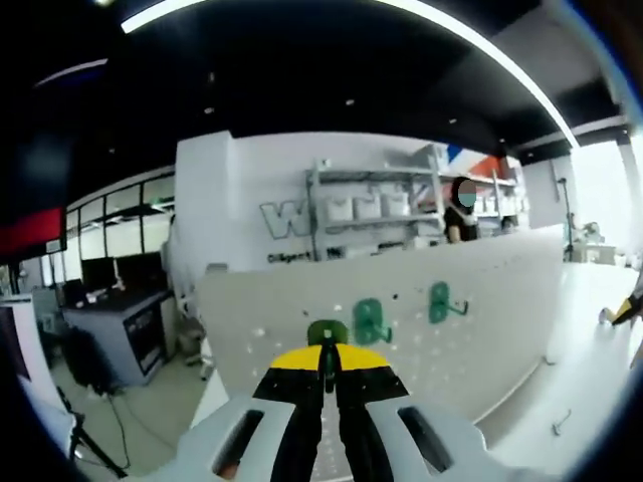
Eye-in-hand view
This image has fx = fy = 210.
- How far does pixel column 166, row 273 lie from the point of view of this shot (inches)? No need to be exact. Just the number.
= 76
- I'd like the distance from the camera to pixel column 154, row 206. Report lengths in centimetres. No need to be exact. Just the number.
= 262
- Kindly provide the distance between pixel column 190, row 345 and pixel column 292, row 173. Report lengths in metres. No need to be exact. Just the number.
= 2.31
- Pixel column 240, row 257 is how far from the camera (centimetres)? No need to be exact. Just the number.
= 249
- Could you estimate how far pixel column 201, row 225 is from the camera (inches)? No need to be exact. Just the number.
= 85
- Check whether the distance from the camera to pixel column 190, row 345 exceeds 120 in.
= no
